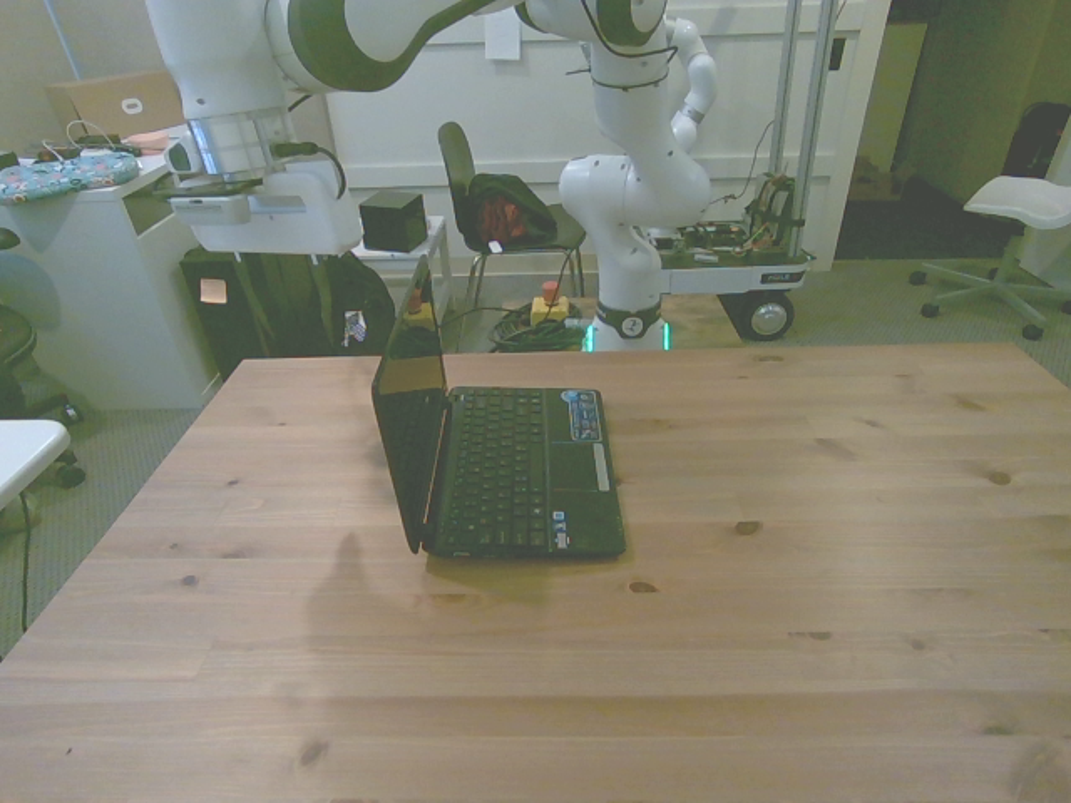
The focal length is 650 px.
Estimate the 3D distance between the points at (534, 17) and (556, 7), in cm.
5.2
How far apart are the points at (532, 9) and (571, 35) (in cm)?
5.9
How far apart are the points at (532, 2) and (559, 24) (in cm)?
4.6
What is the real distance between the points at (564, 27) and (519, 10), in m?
0.07
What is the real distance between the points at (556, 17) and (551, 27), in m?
0.03
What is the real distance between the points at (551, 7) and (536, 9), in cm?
3.0
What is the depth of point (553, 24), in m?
0.83
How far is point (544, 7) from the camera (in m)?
0.82
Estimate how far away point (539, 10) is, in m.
0.83
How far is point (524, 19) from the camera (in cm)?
86.0
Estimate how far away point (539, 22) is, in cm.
84.7
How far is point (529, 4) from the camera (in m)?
0.83
